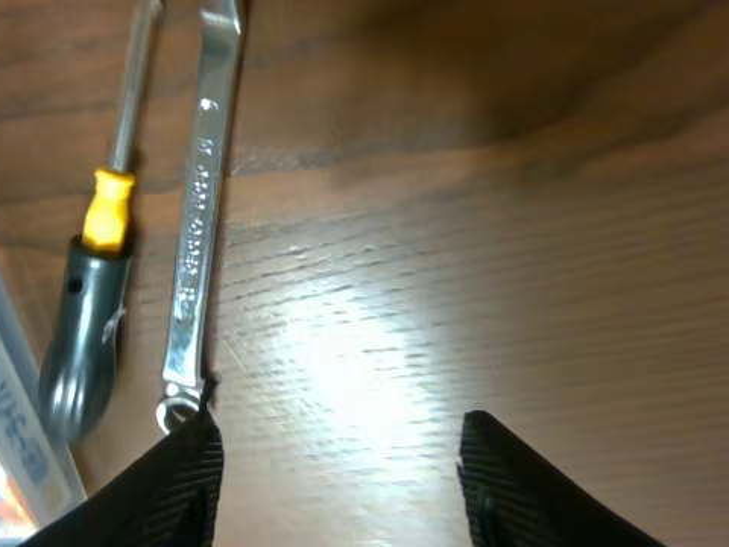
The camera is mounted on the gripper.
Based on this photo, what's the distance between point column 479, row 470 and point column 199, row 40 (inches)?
4.9 inches
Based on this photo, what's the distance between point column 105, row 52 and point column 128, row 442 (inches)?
5.6 inches
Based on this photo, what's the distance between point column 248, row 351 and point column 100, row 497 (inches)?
4.2 inches
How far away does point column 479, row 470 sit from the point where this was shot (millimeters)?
86 millimeters
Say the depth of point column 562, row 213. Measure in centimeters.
14.1 centimeters
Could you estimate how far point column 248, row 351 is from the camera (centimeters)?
16.8 centimeters
